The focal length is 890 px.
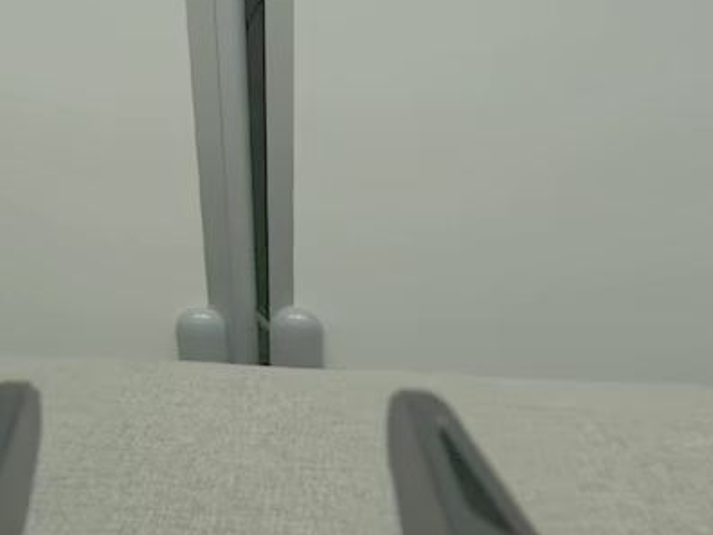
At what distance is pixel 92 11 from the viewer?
0.549 metres

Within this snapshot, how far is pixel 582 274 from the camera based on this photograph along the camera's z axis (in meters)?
0.607

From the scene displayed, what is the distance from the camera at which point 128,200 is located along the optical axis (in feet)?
1.967

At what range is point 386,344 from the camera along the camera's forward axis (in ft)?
2.104

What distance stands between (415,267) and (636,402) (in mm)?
285

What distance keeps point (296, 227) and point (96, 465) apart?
1.137 ft

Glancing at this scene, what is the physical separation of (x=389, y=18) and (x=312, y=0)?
0.047 m

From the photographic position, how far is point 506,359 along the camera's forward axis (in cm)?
63.9

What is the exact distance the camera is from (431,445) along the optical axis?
0.097m

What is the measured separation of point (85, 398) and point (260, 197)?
30.6cm

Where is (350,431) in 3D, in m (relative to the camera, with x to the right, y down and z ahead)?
(-0.002, 0.057, 0.307)

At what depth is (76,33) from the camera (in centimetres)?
55.5

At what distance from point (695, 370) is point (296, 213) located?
0.291m

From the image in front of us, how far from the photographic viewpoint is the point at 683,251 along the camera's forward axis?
59.6cm

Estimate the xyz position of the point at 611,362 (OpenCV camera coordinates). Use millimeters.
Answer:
(173, 67, 633)

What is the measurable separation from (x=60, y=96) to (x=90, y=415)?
0.327 meters

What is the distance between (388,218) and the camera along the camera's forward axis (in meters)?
0.602

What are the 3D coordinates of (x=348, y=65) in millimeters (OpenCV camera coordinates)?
(-7, -123, 561)
